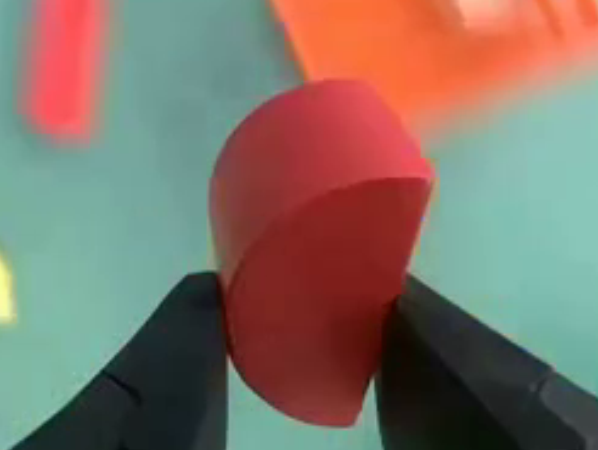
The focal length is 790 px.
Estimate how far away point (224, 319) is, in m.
0.091
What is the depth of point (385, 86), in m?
0.429
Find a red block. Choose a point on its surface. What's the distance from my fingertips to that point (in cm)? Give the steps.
Where the fingertips would meet: at (316, 317), depth: about 10.9 cm
Red block: at (312, 283), depth: about 9.0 cm
Forward = object depth - fingertip depth = 9.0 - 10.9 = -1.9 cm
Right of the fingertips: about -0.2 cm
Down from the fingertips: about -0.7 cm
Total distance = sqrt(forward^2 + right^2 + down^2) = sqrt((-1.9)^2 + (-0.2)^2 + (-0.7)^2) = 2.0 cm
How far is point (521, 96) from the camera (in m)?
0.441
